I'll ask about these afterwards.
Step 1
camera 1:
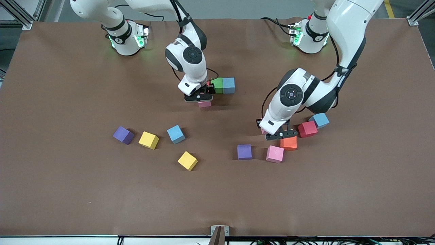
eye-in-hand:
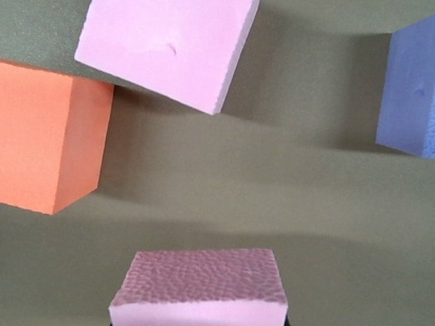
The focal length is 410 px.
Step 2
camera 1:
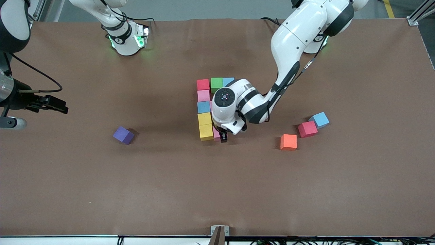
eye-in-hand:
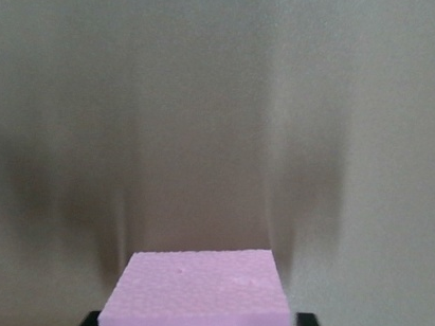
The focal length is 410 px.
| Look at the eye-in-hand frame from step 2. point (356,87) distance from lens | 0.167 m |
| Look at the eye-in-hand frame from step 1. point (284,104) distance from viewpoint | 0.231 m |
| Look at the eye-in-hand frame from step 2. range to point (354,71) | 0.166 m |
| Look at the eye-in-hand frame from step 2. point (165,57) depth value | 0.167 m |
